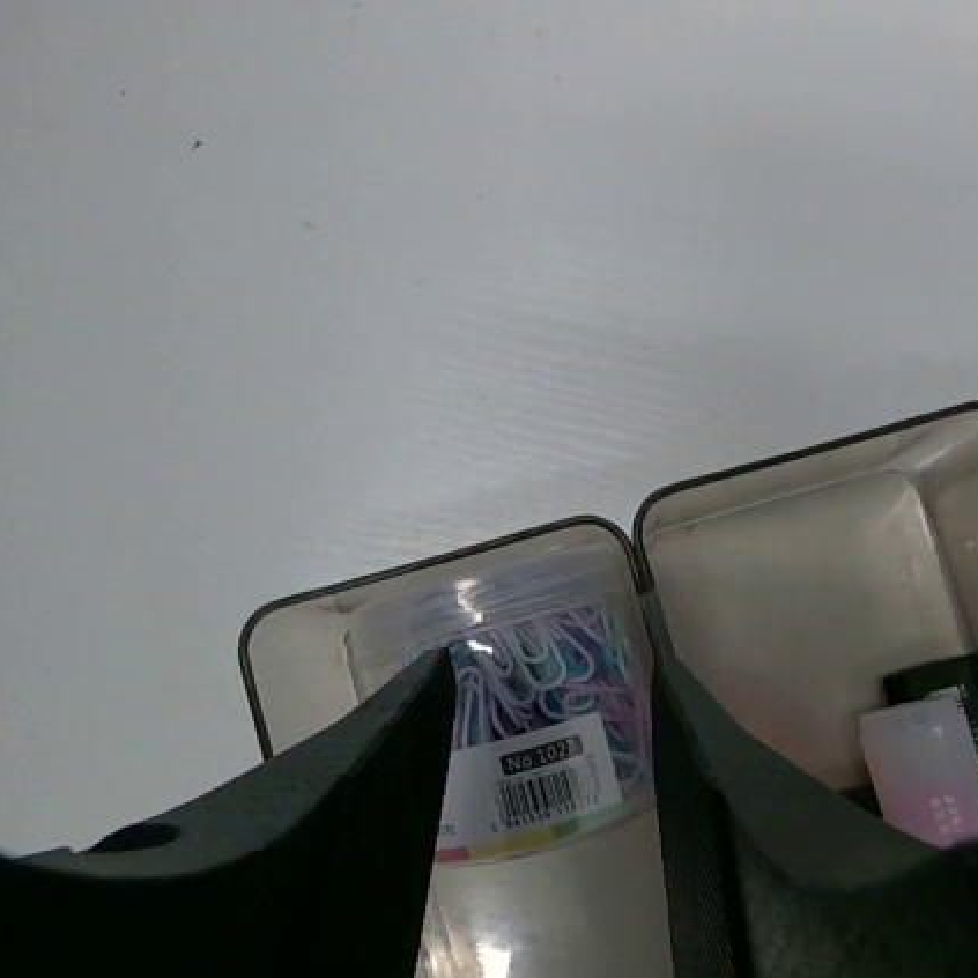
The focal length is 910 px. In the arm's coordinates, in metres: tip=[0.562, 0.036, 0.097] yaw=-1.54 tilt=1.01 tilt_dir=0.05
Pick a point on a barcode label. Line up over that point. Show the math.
Barcode label: at (537, 780)
Where the gripper would land: (558, 669)
Gap right in the image ~ -0.004 m
Gap up in the image ~ -0.020 m
Image right, in the arm's axes = (cos(yaw), sin(yaw)) = (cos(-1.54), sin(-1.54)) = (0.031, -1.000)
Image up, in the arm's axes = (-sin(yaw), cos(yaw)) = (1.000, 0.031)
Move = gap right * image right + gap up * image up = -0.004 * (0.031, -1.000) + (-0.020) * (1.000, 0.031) = (-0.020, 0.003) m
New position = tip + move = (0.562, 0.036) + (-0.020, 0.003) = (0.542, 0.039) m
Distance to move = sqrt((-0.020)**2 + 0.003**2) = 0.02022 m
Lined up before moving (within 0.02 m)? 0.02022 >= 0.02, so no
